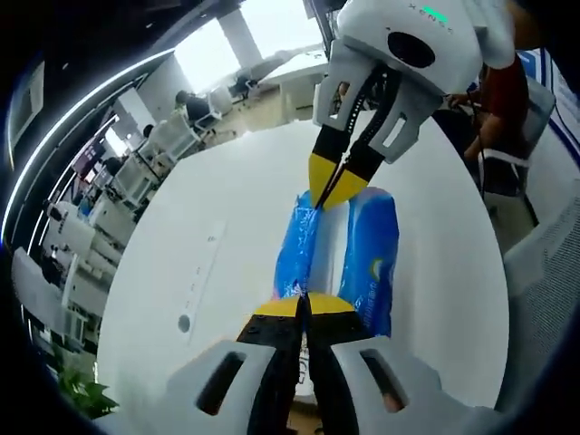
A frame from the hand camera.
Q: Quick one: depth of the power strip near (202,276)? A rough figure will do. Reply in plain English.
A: Roughly 36cm from the viewpoint.
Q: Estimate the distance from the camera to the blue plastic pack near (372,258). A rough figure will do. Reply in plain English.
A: Approximately 12cm.
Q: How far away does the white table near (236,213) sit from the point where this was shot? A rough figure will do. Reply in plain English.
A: It's about 45cm away.
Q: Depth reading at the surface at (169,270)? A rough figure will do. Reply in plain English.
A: 41cm.
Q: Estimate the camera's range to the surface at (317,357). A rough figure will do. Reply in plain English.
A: Estimated at 5cm.
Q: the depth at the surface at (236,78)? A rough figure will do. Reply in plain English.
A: The surface at (236,78) sits about 366cm away.
